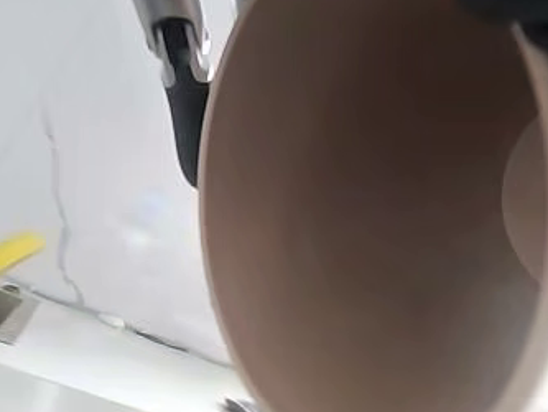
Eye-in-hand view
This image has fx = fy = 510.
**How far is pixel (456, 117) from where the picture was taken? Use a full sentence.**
Pixel (456, 117) appears at a camera distance of 13.2 centimeters.

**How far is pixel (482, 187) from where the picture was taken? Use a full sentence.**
Pixel (482, 187) appears at a camera distance of 14.1 centimeters.

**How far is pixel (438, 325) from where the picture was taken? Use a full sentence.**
Pixel (438, 325) appears at a camera distance of 12.1 centimeters.

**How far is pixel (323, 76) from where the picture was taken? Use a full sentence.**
Pixel (323, 76) appears at a camera distance of 11.7 centimeters.

